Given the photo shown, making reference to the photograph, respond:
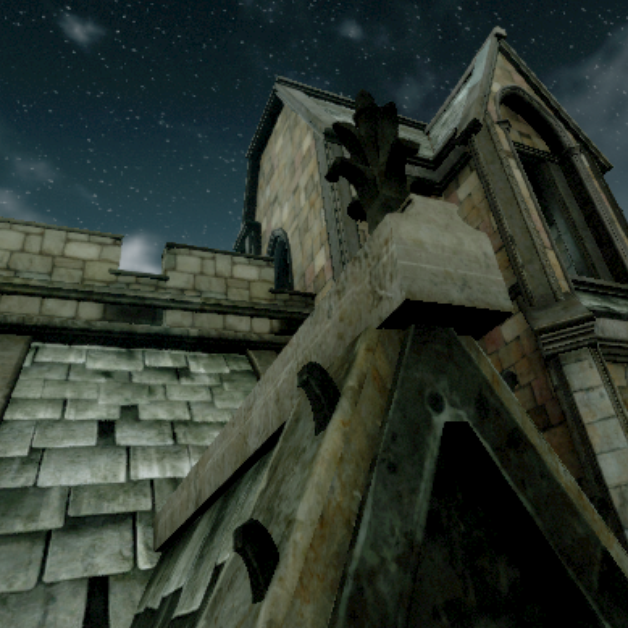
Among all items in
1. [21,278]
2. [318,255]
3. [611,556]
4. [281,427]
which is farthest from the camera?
[318,255]

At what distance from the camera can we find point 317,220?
38.9 ft

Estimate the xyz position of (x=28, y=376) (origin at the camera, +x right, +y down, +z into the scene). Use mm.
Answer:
(-4040, 853, 8134)

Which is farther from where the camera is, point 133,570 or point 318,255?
point 318,255

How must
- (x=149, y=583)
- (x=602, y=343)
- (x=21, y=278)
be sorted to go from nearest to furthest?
(x=149, y=583)
(x=602, y=343)
(x=21, y=278)

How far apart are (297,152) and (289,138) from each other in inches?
43.0

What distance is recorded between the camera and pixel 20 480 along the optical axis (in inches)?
240

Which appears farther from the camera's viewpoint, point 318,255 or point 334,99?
point 334,99

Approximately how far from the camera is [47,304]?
9.34m

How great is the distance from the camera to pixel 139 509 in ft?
19.7

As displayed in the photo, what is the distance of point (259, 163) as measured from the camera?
1727 cm

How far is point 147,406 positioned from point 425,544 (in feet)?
23.1

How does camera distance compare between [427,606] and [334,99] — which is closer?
[427,606]

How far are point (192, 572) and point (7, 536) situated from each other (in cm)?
321

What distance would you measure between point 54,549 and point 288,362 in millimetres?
4115

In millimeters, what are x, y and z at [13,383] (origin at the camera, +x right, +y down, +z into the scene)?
(-4007, 891, 7706)

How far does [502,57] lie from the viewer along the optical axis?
13171 millimetres

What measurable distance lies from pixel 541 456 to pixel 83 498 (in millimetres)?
5592

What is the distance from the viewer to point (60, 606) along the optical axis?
4.81m

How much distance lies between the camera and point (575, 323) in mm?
7621

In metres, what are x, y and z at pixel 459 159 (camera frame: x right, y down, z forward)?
(3.35, -3.57, 11.24)

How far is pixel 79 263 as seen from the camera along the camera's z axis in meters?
9.88

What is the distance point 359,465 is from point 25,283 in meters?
9.21
